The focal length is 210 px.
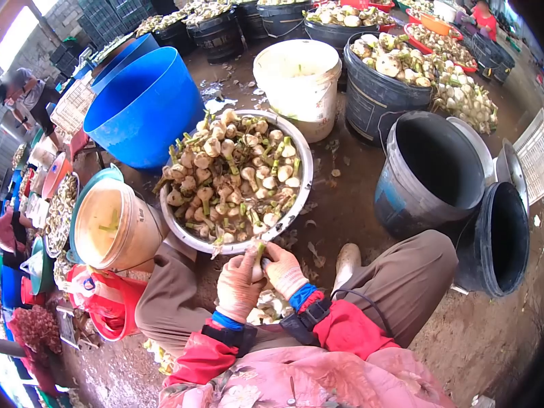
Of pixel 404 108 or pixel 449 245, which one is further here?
pixel 404 108

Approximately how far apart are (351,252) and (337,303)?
13.13 inches

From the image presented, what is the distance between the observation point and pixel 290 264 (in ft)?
1.249

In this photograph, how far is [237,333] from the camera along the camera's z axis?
33.6 cm

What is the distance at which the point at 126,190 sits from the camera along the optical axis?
521 mm

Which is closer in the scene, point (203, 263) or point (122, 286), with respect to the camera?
point (122, 286)

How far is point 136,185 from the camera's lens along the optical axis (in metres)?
1.052

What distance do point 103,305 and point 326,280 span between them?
2.414ft

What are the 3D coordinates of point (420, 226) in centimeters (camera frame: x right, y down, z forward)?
(44.5, 7.0, 50.6)

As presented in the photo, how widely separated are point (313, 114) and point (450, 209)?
564 millimetres

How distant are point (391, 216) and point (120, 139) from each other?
1.036 metres

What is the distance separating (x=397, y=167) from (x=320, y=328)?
1.291 ft

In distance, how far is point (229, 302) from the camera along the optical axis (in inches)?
13.85

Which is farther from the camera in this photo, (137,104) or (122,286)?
(137,104)

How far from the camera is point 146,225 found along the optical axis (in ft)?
1.903

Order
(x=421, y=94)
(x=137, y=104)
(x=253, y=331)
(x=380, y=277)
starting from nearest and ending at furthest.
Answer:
1. (x=380, y=277)
2. (x=253, y=331)
3. (x=421, y=94)
4. (x=137, y=104)

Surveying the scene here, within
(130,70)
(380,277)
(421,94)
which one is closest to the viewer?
(380,277)

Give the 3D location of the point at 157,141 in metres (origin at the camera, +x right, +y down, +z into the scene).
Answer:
(-0.465, -0.257, 0.733)

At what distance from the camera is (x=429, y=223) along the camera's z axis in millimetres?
449

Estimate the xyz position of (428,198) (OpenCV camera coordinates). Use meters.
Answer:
(0.360, -0.011, 0.380)

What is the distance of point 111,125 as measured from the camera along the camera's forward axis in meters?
0.566

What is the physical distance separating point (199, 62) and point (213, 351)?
181.8cm

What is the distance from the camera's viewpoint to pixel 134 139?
26.71 inches
